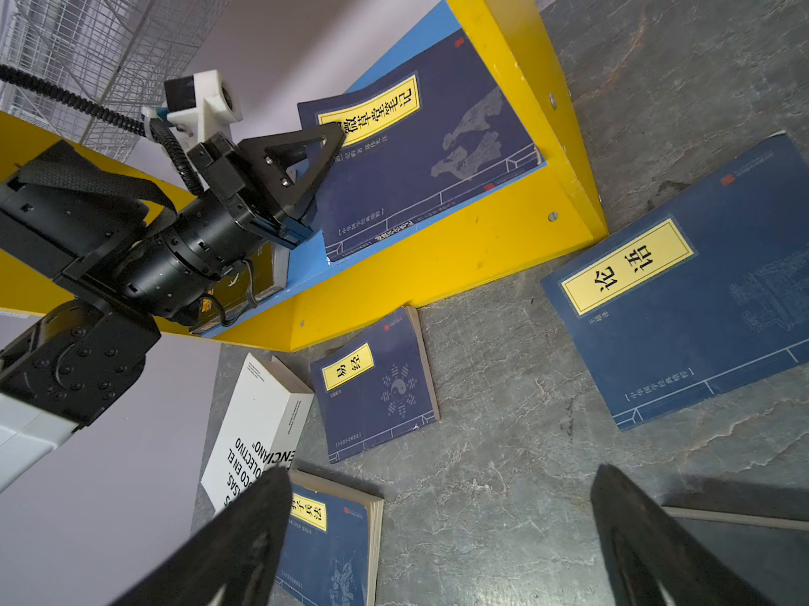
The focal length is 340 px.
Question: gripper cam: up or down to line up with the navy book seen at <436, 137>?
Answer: up

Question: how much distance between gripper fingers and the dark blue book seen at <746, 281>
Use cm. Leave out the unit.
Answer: 26.4

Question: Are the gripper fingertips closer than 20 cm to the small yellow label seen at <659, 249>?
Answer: Nope.

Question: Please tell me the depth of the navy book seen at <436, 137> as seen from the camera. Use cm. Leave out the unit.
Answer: 24.9

